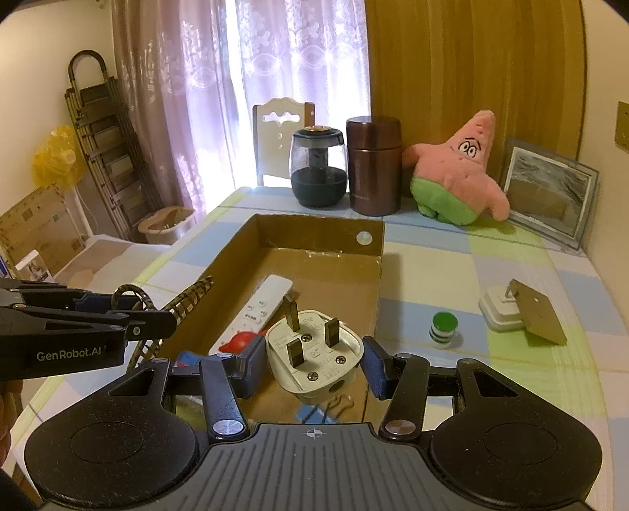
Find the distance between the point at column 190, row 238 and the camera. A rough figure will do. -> 563mm
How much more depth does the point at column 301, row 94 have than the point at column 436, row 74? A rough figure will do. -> 843mm
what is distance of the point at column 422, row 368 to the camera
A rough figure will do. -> 85mm
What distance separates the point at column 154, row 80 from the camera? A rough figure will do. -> 1424mm
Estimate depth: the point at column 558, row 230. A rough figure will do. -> 440mm
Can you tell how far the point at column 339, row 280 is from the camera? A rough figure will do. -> 426mm
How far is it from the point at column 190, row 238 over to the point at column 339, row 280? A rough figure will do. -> 329mm
